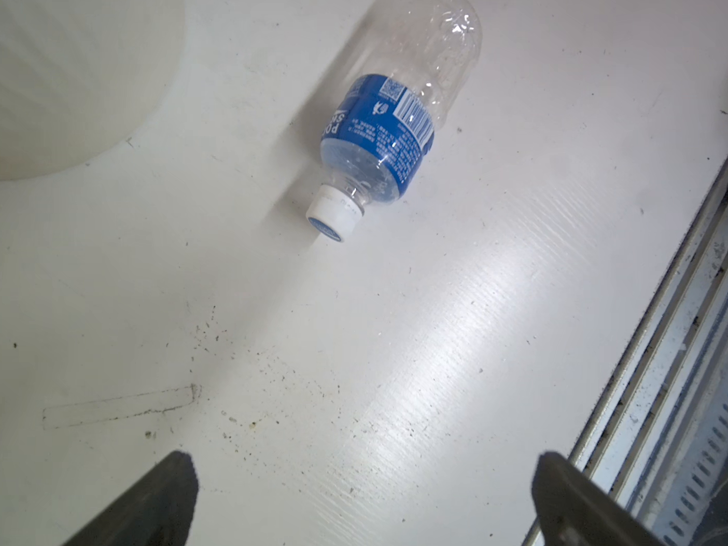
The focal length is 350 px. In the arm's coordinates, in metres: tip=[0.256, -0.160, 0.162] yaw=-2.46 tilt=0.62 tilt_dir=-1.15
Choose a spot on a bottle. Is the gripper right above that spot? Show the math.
Bottle: pixel (394, 120)
Going straight down, the gripper lands at: (323, 383)
Offset right in the image: about 0.035 m
Offset up in the image: about 0.147 m
Image right, in the arm's axes = (cos(yaw), sin(yaw)) = (cos(-2.46), sin(-2.46)) = (-0.777, -0.630)
Image up, in the arm's axes = (-sin(yaw), cos(yaw)) = (0.630, -0.777)
Move = offset right * image right + offset up * image up = 0.035 * (-0.777, -0.630) + 0.147 * (0.630, -0.777) = (0.065, -0.136) m
Goal = tip + move = (0.256, -0.160) + (0.065, -0.136) = (0.321, -0.296) m
Distance to move = sqrt(0.065^2 + (-0.136)^2) = 0.151 m
Lined up (within 0.02 m)? 0.151 >= 0.02, so no
